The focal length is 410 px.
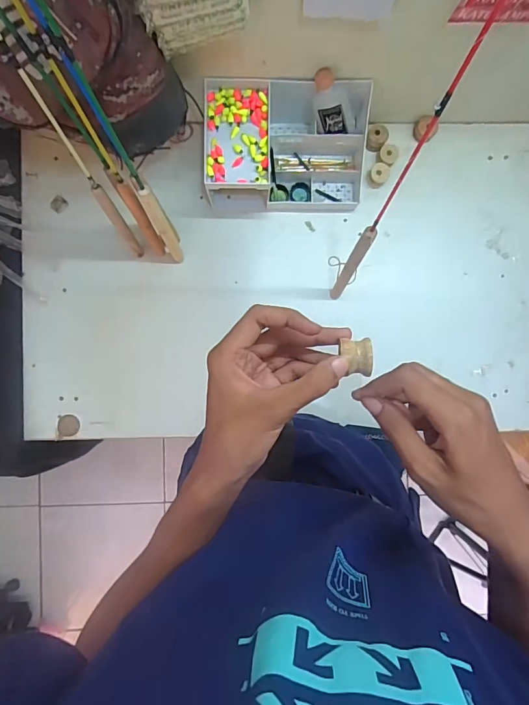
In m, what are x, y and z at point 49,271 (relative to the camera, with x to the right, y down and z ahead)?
(-0.333, -0.126, 0.639)

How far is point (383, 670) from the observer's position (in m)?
0.219

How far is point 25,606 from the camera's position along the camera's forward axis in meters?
1.243

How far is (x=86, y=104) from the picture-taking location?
0.375 m

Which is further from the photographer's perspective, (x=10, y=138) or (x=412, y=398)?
(x=10, y=138)

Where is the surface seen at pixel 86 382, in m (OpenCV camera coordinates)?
(-0.283, 0.047, 0.655)

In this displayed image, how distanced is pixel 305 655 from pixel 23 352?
23.56 inches

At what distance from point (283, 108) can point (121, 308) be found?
1.543ft

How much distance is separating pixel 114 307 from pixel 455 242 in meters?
0.559

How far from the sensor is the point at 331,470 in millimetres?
429

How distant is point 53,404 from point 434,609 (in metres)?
0.576

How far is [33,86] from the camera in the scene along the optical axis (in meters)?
0.337

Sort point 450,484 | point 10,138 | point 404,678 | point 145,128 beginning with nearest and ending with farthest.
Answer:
point 404,678, point 450,484, point 145,128, point 10,138

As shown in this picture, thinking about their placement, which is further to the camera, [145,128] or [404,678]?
[145,128]

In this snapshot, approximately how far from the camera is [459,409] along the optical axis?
267 millimetres

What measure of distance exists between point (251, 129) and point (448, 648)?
59.6 centimetres

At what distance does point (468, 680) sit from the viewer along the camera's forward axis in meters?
0.224

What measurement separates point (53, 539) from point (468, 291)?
139.0cm

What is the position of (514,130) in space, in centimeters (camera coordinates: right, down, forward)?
(39.7, -35.4, 65.6)

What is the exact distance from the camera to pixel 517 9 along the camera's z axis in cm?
43.8

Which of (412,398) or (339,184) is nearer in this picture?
(412,398)

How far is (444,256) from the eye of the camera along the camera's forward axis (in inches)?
25.99

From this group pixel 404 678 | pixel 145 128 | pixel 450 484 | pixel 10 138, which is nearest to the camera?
pixel 404 678
